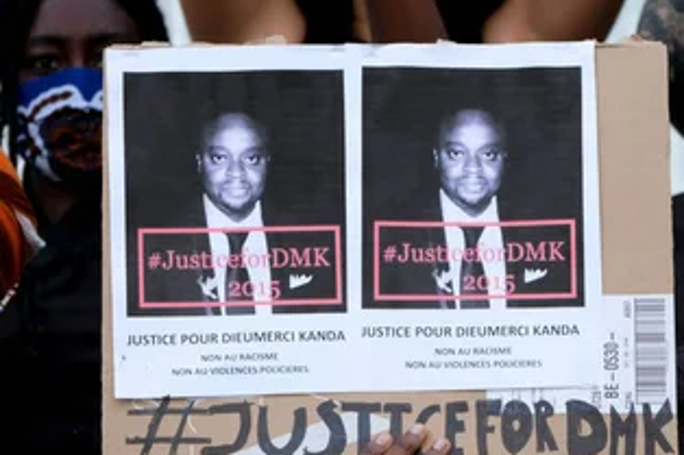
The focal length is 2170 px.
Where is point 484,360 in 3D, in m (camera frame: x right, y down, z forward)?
(0.20, 0.19, 3.02)

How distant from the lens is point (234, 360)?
303cm

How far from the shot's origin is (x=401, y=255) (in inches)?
120

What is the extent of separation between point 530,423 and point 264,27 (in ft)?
4.54

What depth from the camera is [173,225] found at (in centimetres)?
305

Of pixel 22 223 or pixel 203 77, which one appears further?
pixel 22 223

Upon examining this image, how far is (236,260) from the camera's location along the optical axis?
3041mm

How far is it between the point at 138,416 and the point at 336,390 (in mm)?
279

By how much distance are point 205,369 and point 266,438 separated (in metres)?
0.13

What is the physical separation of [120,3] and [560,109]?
5.98ft

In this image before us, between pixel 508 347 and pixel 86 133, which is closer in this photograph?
pixel 508 347

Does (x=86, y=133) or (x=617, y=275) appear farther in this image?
(x=86, y=133)

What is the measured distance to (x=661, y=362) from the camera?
302cm

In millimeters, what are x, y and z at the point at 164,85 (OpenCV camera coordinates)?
(-251, -200, 3065)

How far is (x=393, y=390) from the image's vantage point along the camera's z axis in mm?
3020

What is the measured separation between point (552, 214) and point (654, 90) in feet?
0.77

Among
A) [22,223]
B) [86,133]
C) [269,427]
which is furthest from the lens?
[86,133]

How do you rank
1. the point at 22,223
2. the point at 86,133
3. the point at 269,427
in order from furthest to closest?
the point at 86,133 > the point at 22,223 > the point at 269,427

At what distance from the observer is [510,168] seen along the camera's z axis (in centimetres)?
305

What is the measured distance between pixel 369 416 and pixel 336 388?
0.06 meters

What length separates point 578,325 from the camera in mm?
3025

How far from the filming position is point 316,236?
120 inches

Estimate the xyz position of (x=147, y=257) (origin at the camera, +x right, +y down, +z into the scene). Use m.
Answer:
(-0.27, 0.04, 3.04)
